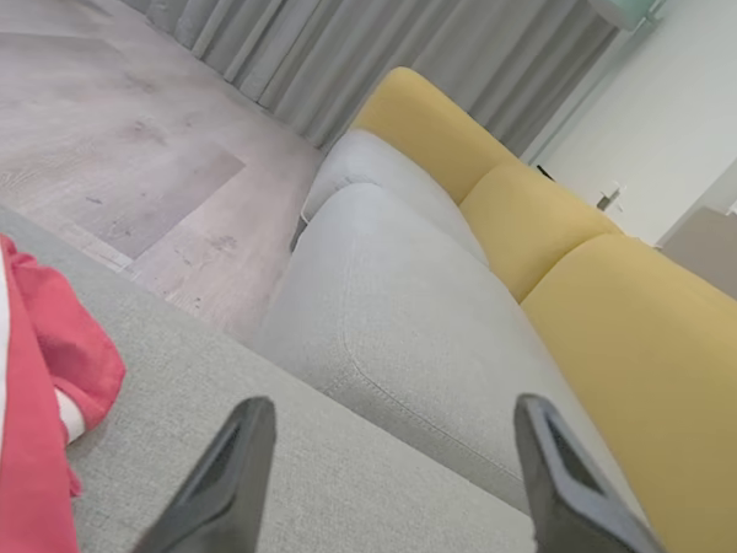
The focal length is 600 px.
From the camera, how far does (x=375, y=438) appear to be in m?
0.434

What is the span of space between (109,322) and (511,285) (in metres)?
1.571

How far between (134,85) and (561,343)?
67.47 inches

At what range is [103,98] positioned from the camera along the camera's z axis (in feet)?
6.238

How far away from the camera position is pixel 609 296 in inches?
54.17

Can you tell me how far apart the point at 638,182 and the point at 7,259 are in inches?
91.31

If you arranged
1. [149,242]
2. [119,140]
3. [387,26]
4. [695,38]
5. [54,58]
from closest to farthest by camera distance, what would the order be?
[149,242], [119,140], [54,58], [695,38], [387,26]

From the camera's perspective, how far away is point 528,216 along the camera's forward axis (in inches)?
80.04

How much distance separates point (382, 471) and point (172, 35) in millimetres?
3501

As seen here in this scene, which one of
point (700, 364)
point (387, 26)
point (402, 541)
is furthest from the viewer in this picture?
point (387, 26)

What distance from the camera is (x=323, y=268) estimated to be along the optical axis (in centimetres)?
94.7

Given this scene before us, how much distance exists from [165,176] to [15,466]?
1.605 m

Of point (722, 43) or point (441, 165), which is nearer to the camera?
point (722, 43)

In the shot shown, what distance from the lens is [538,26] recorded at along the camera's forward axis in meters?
3.441

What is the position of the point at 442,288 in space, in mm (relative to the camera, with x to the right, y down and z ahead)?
(125, 21, 1009)

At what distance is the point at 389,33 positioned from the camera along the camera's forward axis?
135.81 inches

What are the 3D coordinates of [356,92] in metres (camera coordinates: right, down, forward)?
(-0.057, -1.002, 3.524)

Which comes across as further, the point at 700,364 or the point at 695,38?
the point at 695,38

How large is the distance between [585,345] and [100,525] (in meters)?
1.238

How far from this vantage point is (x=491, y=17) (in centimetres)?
342.9

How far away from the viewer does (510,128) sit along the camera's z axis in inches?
141.43

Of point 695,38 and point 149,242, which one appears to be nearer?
point 149,242

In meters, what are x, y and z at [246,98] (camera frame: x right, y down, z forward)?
(-0.633, -0.916, 3.348)
